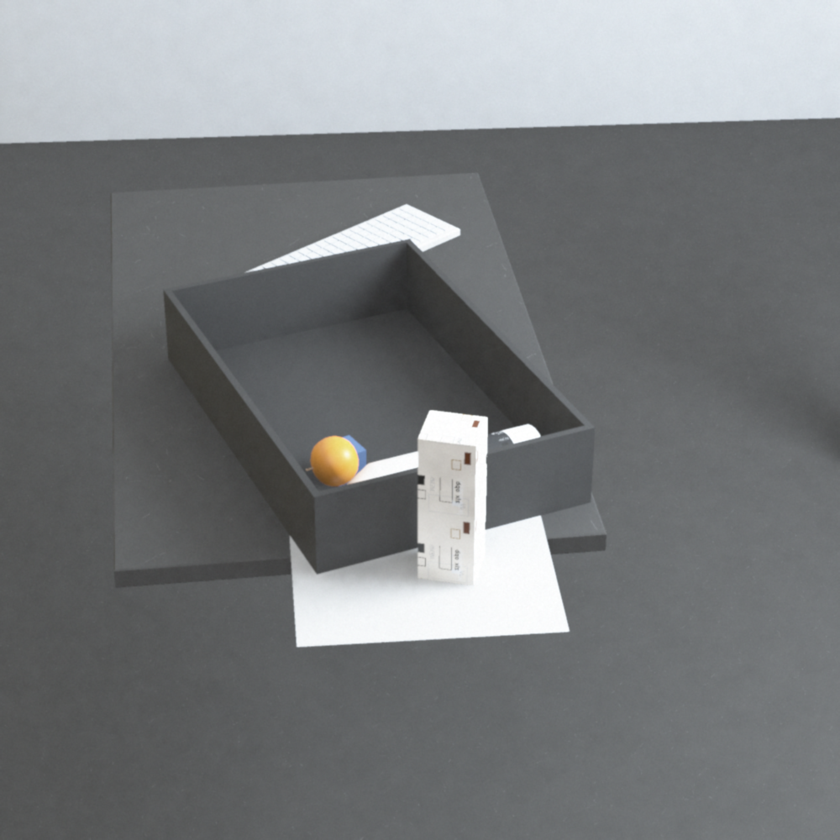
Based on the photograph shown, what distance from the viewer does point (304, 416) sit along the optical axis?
9.841 feet

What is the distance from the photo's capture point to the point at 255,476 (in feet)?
9.32

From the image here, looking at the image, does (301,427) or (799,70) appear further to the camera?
(799,70)

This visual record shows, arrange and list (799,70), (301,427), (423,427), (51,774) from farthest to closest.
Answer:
1. (799,70)
2. (51,774)
3. (301,427)
4. (423,427)

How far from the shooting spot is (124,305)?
3.29 metres

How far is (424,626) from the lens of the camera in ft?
8.49

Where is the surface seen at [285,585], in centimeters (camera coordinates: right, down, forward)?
(-24.6, 30.2, 379.4)

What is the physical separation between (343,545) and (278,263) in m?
0.82

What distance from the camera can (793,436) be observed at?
422.5 centimetres

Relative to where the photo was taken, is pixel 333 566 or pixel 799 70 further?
pixel 799 70

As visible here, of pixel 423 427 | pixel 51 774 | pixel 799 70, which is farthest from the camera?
pixel 799 70

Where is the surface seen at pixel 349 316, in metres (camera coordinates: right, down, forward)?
(-0.110, -0.161, 3.230)

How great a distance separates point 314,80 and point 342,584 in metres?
2.95

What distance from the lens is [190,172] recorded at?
17.308 feet

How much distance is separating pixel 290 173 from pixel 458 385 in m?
2.31

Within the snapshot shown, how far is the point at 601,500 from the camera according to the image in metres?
4.03

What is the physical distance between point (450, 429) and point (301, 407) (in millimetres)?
492

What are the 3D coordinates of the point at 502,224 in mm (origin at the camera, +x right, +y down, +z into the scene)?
(200, -472, 5030)

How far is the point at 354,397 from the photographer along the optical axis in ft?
9.98

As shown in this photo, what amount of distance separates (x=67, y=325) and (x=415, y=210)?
133.3cm

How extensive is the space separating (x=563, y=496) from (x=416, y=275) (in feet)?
1.83

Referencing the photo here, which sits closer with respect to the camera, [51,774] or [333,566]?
[333,566]

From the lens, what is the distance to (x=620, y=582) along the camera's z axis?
380.4cm
